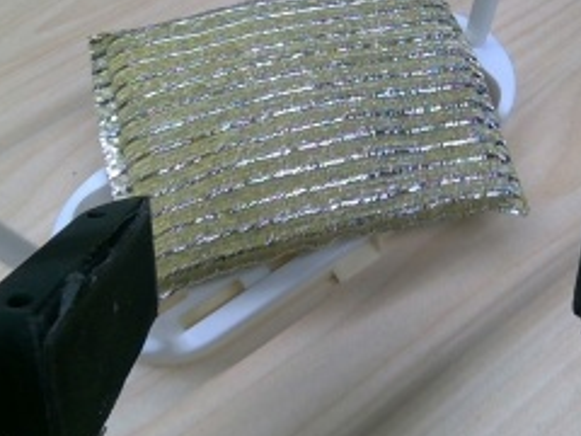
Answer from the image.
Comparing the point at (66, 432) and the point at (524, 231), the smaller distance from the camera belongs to the point at (66, 432).
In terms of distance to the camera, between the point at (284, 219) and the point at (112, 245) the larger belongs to the point at (284, 219).
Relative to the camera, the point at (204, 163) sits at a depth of 15.8 cm.
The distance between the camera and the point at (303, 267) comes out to 16.6 cm.
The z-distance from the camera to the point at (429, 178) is 15.4 cm.
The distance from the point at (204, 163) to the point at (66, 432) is 10.0 cm.
